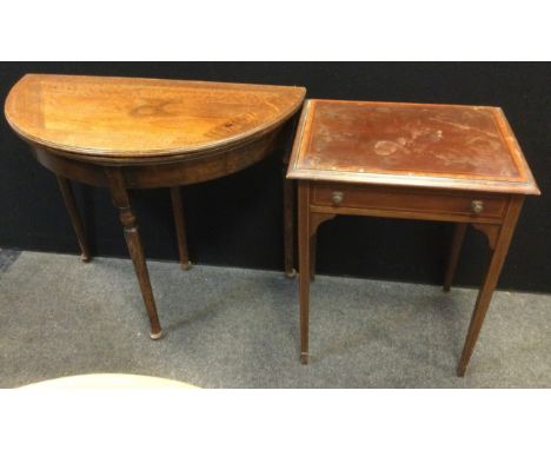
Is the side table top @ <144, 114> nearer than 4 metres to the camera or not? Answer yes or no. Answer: Yes.
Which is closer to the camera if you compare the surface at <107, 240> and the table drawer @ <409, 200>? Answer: The table drawer @ <409, 200>.
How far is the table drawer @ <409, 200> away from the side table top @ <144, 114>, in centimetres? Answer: 76 centimetres.
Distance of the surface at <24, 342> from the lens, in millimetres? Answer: 2544 millimetres.
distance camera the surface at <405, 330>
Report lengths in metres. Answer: 2.55 metres.
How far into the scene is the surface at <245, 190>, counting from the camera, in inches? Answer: 103 inches.
